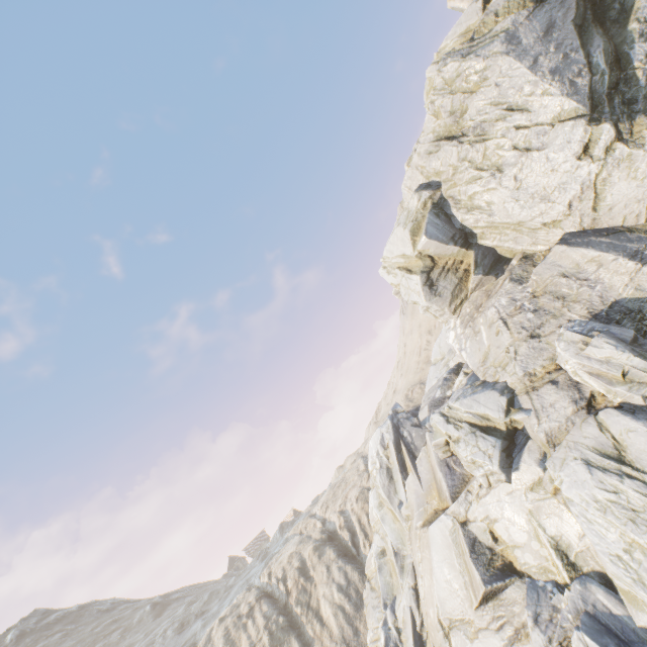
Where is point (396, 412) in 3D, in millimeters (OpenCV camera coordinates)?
(5767, 7039, 25453)

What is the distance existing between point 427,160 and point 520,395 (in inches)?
663

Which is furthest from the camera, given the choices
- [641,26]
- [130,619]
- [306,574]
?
[130,619]

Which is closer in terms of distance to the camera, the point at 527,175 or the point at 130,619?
the point at 527,175

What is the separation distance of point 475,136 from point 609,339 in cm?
1349

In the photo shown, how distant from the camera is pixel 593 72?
1485 cm

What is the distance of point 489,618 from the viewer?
1384cm

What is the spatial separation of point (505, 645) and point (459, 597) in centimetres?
246

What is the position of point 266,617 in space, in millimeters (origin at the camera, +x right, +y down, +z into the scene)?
(-5007, 25745, 28359)

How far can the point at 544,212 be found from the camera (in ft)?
56.4

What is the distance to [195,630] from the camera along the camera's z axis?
41.2 metres

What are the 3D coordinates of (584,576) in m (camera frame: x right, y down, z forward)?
(9.18, 8.90, 11.37)

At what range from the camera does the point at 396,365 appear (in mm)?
69250

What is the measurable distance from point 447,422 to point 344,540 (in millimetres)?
21084

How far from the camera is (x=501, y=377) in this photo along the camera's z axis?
17.8 meters

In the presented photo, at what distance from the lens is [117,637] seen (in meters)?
60.8

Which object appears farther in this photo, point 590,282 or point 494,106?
point 494,106

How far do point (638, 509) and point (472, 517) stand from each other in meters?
7.78

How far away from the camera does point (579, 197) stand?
15.9 meters

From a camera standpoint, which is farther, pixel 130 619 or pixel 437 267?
pixel 130 619

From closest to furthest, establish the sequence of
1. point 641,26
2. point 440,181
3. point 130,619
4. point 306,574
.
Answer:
point 641,26
point 440,181
point 306,574
point 130,619

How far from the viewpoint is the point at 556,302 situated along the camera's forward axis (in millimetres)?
16500

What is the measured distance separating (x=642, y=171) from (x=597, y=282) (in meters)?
4.87
